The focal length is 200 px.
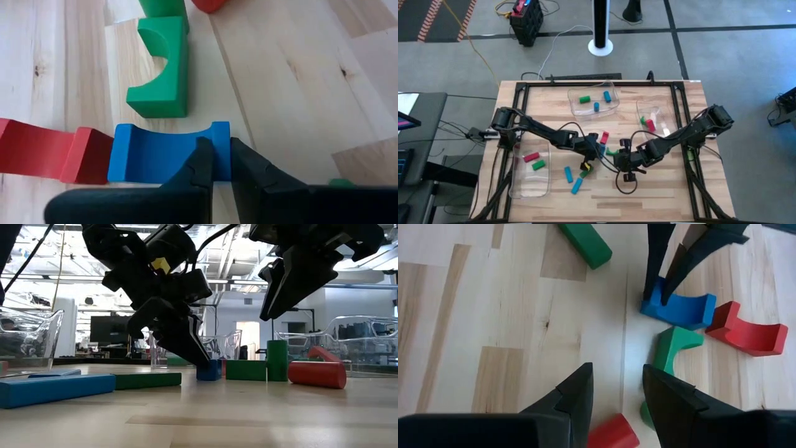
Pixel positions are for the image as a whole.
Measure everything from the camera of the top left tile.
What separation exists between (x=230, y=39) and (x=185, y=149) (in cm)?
9.4

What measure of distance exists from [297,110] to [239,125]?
3.9 centimetres

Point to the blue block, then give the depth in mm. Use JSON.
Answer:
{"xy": [162, 153], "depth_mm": 116}

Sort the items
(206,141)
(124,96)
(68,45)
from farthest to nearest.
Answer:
(68,45)
(124,96)
(206,141)

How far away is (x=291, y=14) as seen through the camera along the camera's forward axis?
0.159 m

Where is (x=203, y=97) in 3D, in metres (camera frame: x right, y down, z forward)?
(0.001, -0.012, 0.141)

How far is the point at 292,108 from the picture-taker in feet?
0.435

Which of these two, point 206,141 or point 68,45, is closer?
point 206,141

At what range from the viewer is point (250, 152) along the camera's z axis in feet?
0.279

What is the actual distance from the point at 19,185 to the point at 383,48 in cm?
26.6

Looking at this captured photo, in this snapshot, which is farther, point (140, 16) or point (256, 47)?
point (140, 16)

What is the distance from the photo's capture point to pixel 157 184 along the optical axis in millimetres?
114

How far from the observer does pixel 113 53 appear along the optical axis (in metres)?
0.161

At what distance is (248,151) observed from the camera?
87 mm

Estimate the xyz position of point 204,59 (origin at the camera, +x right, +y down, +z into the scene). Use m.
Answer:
(0.003, -0.041, 0.151)

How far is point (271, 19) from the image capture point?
15.9 centimetres

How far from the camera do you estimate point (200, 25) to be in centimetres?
16.3

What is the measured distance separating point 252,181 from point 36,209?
13.9 centimetres
